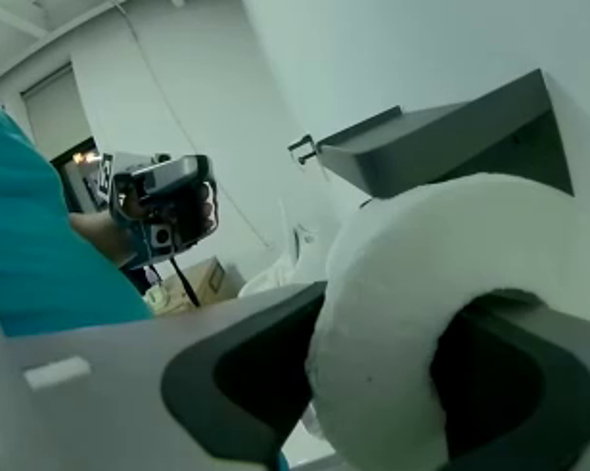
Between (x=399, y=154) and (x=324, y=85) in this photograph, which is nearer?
(x=399, y=154)

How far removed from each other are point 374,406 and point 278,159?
7.114 feet

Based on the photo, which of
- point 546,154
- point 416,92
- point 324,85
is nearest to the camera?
point 546,154

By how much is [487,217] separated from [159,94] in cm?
252.7

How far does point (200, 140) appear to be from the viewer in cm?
217.1

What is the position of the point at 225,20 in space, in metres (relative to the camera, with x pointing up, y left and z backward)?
(1.585, 0.655, -1.905)

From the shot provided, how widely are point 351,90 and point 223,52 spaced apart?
6.813ft

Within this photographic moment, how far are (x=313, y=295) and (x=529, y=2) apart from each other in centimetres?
14.5

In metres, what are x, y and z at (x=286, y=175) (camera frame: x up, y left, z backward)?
(0.443, 0.074, -2.194)

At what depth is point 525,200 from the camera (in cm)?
6.6

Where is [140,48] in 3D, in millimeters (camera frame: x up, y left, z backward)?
(1341, 1327, -1998)

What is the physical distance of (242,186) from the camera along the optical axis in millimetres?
2245

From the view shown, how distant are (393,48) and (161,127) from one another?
2.329 meters

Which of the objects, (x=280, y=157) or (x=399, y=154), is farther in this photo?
(x=280, y=157)

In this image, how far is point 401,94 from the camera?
23.8 centimetres

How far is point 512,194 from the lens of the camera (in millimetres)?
66

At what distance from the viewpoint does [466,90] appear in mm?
141

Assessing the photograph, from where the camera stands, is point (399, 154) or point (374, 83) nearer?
point (399, 154)

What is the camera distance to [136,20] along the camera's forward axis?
6.340 ft

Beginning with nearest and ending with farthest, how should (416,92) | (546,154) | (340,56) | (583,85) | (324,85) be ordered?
1. (583,85)
2. (546,154)
3. (416,92)
4. (340,56)
5. (324,85)

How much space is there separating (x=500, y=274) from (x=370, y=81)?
0.293 m

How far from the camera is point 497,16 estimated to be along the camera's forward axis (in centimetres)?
8.6

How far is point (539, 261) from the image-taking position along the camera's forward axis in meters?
0.069
